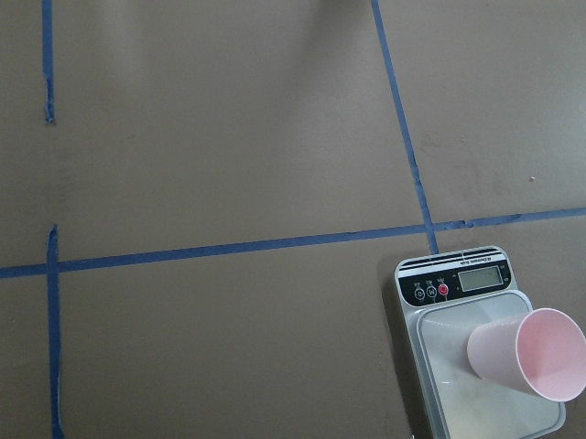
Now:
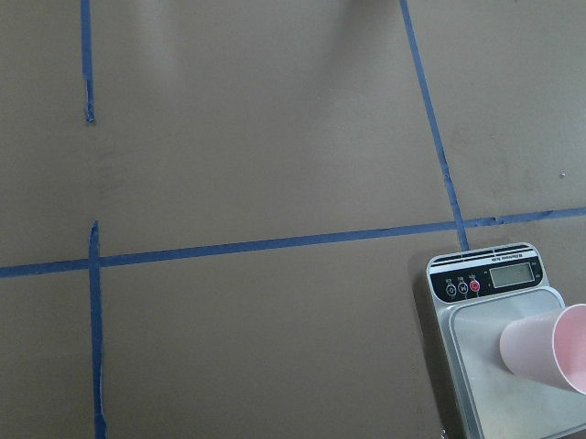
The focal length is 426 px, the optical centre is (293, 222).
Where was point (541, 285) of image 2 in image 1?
[509, 289]
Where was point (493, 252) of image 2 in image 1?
[462, 256]
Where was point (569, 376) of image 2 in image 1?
[534, 380]
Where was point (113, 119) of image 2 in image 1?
[74, 119]
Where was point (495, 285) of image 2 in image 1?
[464, 289]
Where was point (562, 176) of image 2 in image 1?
[532, 179]
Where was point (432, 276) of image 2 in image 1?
[401, 280]
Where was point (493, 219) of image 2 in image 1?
[462, 222]
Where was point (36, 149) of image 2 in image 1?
out of view
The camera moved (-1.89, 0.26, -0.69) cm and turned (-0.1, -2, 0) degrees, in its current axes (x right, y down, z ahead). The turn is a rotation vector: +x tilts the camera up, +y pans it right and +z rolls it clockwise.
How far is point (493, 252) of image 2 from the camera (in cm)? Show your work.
Match in image 1: (462, 256)
Lens distortion: small
With the camera's turn undone = (462, 256) rotated by (0.1, 2, 0) degrees = (479, 256)
Parallax in x = 479 − 493 = -14 px
Pixels from centre = 479 − 293 = 186 px
Depth = (focal length × move right − pixels from centre × move ahead) ÷ parallax = (426 × (-1.89) − 186 × (-0.69)) ÷ (-14) = (-805.14 − (-128.34)) ÷ (-14) = -676.8 ÷ (-14) = 48.3 cm
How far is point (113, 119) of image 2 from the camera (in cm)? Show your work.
Match in image 1: (74, 119)
Lens distortion: small
With the camera's turn undone = (74, 119) rotated by (0.1, 2, 0) degrees = (92, 120)
Parallax in x = 92 − 113 = -21 px
Pixels from centre = 92 − 293 = -201 px
Depth = (focal length × move right − pixels from centre × move ahead) ÷ parallax = (426 × (-1.89) − (-201) × (-0.69)) ÷ (-21) = (-805.14 − 138.69) ÷ (-21) = -943.83 ÷ (-21) = 44.9 cm
